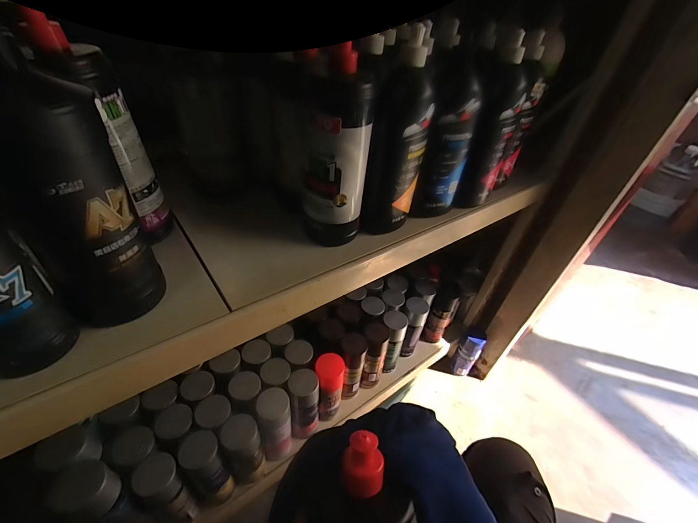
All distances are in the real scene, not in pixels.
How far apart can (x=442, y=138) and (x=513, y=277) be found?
56.4cm

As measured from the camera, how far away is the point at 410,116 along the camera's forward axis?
0.388 meters

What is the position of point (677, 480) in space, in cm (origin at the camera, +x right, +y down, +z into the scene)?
(92.0, 61.4, 90.2)

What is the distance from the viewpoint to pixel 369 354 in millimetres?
779

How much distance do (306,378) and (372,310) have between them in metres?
0.252

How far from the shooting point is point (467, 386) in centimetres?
105.3

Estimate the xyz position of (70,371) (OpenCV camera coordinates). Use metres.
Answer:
(-0.255, 0.101, 0.295)

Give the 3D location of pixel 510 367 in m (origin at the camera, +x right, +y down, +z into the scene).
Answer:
(0.566, 0.373, 1.132)

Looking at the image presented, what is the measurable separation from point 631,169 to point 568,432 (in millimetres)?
815

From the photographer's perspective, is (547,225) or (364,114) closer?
(364,114)

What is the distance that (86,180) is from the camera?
0.256 meters

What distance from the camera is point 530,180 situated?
72.0 centimetres

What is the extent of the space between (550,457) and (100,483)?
1.089 metres

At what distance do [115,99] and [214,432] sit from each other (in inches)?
20.91

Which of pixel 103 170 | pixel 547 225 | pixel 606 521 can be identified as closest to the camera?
pixel 103 170

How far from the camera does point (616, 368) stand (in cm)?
117.6

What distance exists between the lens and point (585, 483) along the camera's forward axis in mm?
895

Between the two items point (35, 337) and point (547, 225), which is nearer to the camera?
point (35, 337)

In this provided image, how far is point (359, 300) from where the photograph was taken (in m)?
0.827

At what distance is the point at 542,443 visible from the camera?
3.176 feet

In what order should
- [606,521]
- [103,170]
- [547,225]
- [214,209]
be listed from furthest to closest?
[606,521] > [547,225] > [214,209] > [103,170]

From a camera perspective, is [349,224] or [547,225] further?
[547,225]

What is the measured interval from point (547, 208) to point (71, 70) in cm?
83.1
